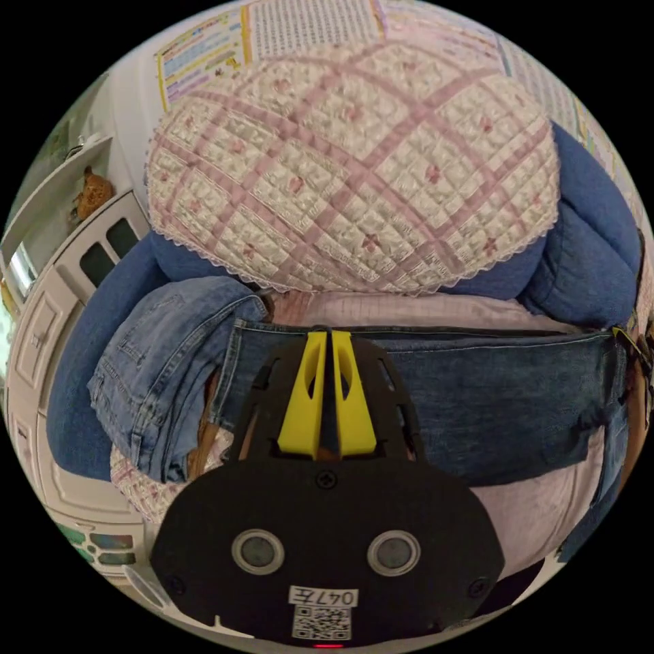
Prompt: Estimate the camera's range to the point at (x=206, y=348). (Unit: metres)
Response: The point at (x=206, y=348) sits about 0.449 meters away.

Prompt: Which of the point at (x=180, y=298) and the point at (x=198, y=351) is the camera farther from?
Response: The point at (x=180, y=298), it's more distant.

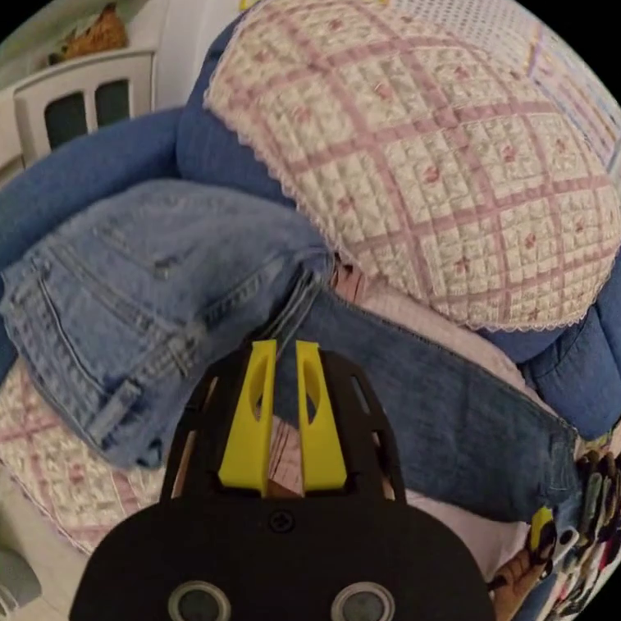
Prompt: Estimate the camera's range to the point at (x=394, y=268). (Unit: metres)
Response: The point at (x=394, y=268) sits about 0.648 meters away.

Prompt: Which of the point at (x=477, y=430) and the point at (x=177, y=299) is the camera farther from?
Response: The point at (x=477, y=430), it's more distant.

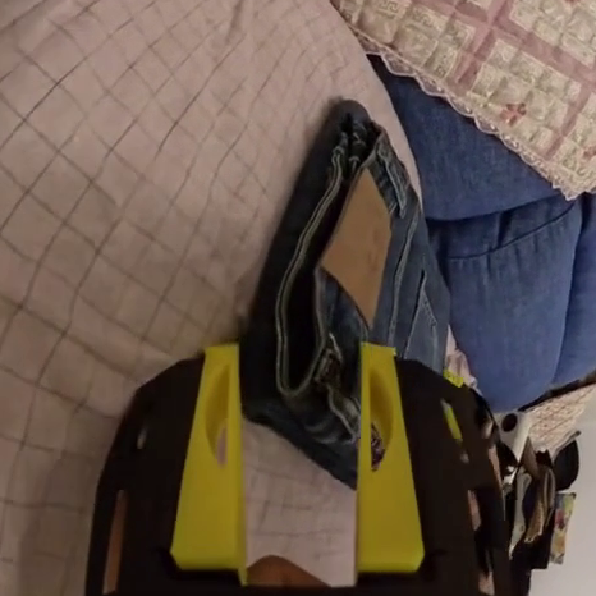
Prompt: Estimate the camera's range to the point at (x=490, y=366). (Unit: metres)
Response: The point at (x=490, y=366) sits about 1.259 meters away.

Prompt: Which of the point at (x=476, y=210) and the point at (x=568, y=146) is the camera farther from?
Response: The point at (x=476, y=210), it's more distant.

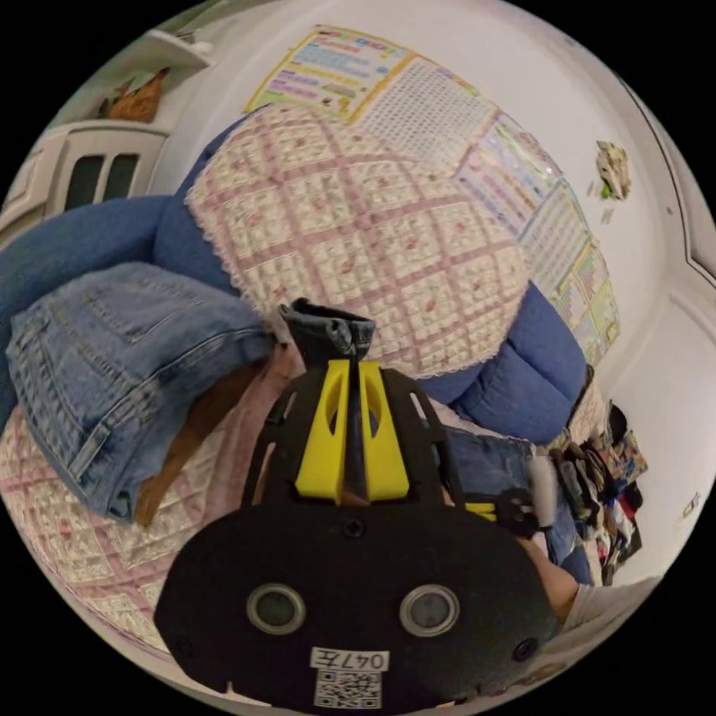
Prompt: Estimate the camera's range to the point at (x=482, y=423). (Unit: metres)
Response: The point at (x=482, y=423) sits about 1.156 meters away.

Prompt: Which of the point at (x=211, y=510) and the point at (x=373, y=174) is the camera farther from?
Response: The point at (x=373, y=174), it's more distant.

